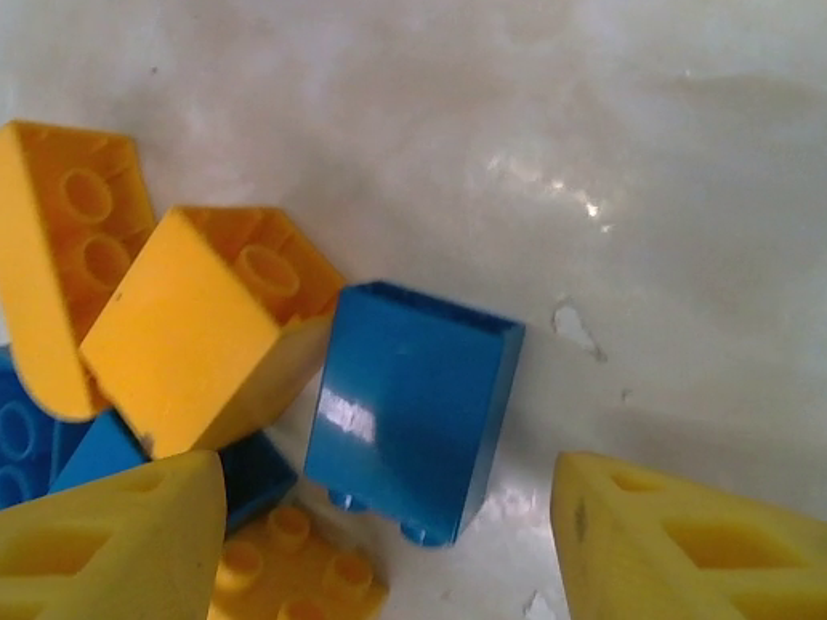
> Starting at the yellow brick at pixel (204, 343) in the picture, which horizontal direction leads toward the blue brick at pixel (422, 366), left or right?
right
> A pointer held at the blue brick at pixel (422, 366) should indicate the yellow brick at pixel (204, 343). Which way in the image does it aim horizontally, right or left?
left
